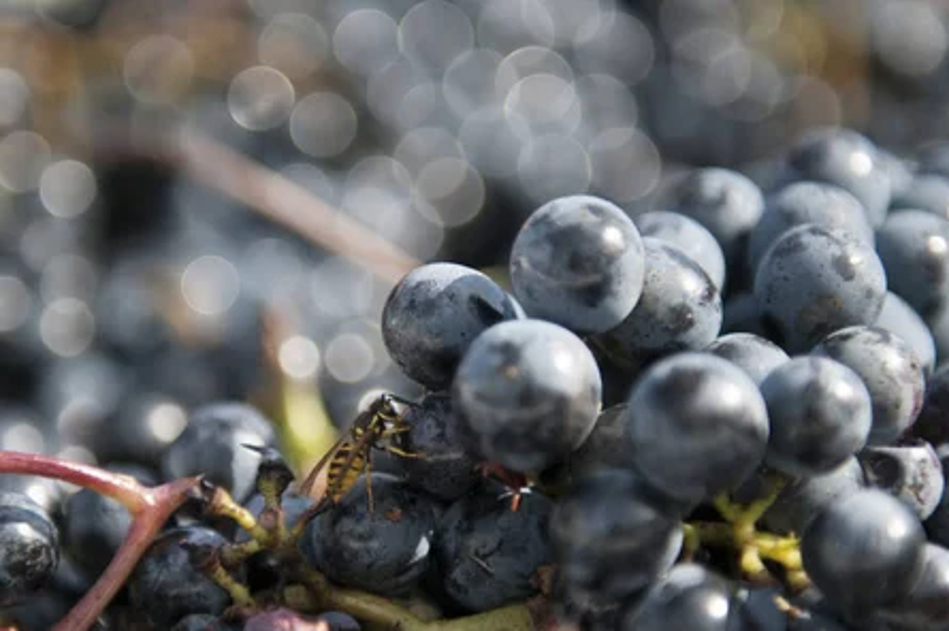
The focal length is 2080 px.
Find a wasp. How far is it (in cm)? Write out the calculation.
Pixel: (359, 450)
Edges: (320, 510), (404, 399)
Size in pixels = √((404 - 320)² + (510 - 399)²) = 139 px
Physical size ≈ 1.3 cm
Depth = focal length · physical size / size in pixels = 2080 · 1.3 / 139 = 19.5 cm
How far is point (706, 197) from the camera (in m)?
0.230
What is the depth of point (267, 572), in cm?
20.8
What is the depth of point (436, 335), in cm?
19.9
